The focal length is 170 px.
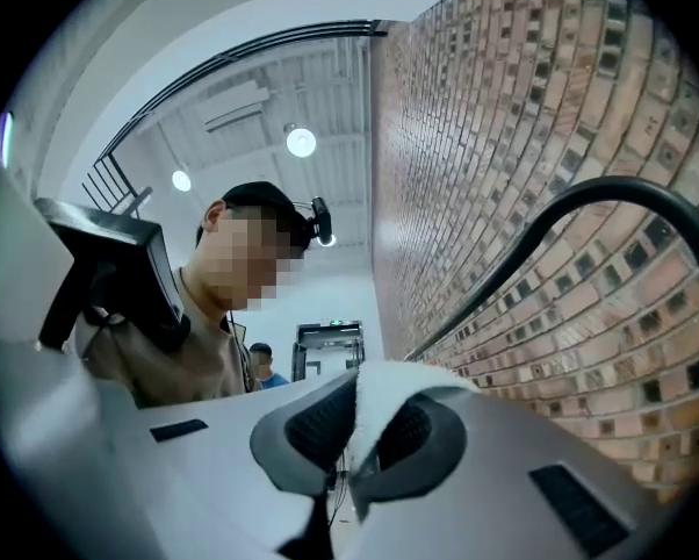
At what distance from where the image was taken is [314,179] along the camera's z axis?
441.3 centimetres

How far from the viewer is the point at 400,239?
74.26 inches

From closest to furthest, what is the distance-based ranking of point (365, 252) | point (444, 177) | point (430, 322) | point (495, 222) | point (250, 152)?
point (495, 222) < point (444, 177) < point (430, 322) < point (250, 152) < point (365, 252)

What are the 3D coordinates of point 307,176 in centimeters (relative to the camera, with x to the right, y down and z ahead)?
(-117.3, -280.3, 431.2)

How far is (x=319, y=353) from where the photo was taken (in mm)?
4928

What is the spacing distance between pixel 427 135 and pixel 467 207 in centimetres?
61.8

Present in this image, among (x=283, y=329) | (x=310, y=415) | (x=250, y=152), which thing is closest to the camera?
(x=310, y=415)

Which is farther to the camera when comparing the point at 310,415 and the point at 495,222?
the point at 495,222

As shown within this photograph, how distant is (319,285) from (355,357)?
2632mm

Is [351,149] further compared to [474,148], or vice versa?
[351,149]

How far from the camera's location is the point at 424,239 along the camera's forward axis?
1.18 meters

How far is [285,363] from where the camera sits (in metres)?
4.57

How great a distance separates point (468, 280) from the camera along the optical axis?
693 millimetres

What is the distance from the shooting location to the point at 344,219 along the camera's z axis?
5.53m

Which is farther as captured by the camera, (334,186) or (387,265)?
(334,186)

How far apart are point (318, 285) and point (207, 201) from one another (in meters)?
4.65

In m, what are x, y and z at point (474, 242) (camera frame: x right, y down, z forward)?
(0.520, -0.161, 0.625)

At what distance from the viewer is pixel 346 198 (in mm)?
4973

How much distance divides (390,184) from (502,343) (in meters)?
2.12

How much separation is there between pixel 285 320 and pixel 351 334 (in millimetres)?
2141

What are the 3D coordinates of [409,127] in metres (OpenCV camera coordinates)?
(0.454, -1.223, 1.089)

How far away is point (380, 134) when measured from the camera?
86.00 inches

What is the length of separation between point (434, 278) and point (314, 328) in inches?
183.66
